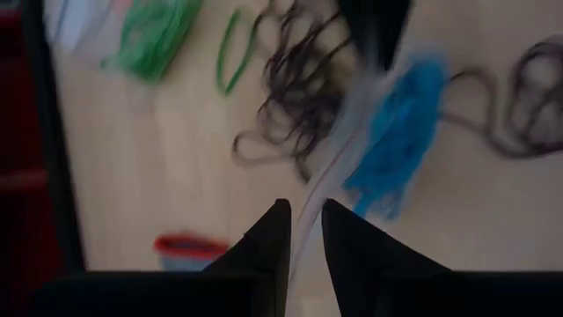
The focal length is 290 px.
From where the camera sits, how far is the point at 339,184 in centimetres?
23.7

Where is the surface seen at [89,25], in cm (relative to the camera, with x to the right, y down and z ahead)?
(-22.9, -15.9, 33.2)

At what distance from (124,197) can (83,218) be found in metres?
0.088

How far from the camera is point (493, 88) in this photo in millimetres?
194

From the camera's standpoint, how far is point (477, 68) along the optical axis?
0.647 ft

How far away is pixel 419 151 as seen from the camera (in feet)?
0.676

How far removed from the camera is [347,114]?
9.06 inches

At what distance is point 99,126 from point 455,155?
385 millimetres

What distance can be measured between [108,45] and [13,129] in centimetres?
106.8

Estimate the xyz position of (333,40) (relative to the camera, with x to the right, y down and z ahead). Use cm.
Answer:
(4.2, -9.9, 23.4)

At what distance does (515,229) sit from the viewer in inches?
7.63

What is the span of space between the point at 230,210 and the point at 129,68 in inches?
6.75

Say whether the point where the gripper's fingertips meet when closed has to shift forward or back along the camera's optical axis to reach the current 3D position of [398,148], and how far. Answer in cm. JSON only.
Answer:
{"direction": "forward", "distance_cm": 9.4}

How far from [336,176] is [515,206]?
0.410 feet

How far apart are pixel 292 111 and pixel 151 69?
0.155m

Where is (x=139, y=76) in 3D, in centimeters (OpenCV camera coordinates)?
(-14.5, -8.5, 28.5)

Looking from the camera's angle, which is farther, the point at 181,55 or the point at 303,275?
the point at 181,55

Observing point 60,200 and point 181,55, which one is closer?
point 181,55

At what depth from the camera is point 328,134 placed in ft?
0.782

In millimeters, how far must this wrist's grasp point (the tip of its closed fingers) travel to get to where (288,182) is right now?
148

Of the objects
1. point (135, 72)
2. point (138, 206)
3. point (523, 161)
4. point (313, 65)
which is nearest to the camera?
point (523, 161)

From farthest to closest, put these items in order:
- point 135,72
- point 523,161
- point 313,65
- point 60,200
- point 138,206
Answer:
point 60,200, point 138,206, point 135,72, point 313,65, point 523,161

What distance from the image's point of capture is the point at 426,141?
0.674 ft

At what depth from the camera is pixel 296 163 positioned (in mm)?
253

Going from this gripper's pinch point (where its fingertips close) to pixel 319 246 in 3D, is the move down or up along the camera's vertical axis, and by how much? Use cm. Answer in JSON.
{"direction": "down", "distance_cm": 5.6}

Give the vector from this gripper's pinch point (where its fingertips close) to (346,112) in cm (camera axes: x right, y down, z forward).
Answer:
(4.1, -5.8, 12.1)

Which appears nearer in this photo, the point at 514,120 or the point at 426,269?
the point at 426,269
